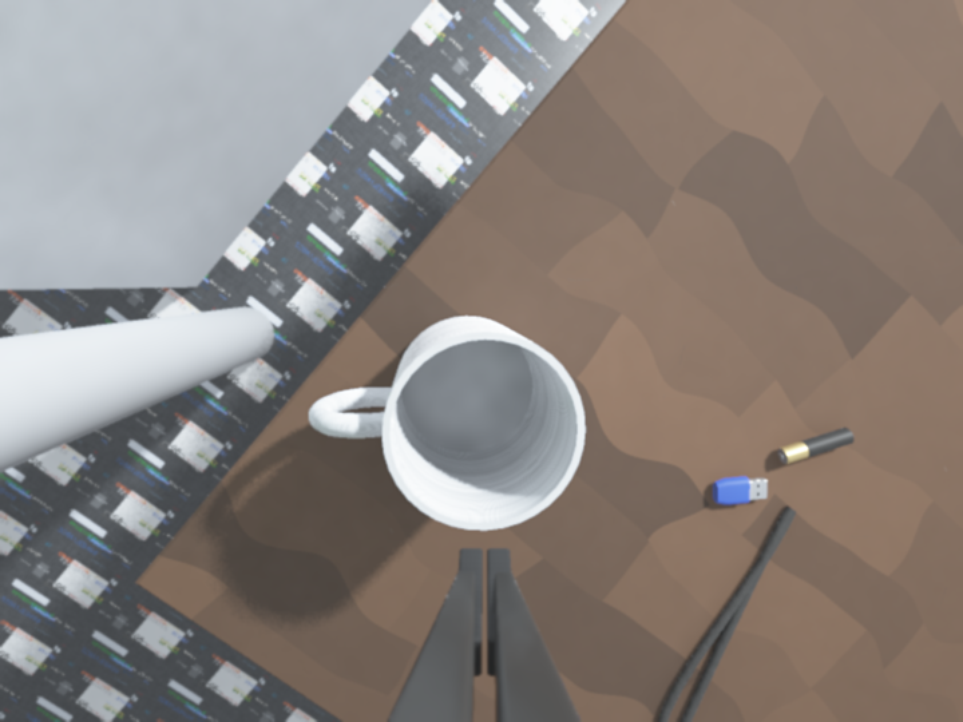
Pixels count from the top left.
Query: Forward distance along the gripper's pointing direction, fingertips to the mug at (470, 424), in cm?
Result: About 18.1 cm.
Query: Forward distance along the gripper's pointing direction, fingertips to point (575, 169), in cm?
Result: About 22.1 cm.
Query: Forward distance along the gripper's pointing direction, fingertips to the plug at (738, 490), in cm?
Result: About 18.5 cm.
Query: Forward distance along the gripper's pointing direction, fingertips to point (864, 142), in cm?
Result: About 24.2 cm.
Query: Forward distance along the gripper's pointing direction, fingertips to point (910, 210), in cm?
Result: About 23.8 cm.
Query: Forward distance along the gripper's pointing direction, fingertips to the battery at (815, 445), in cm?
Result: About 19.3 cm.
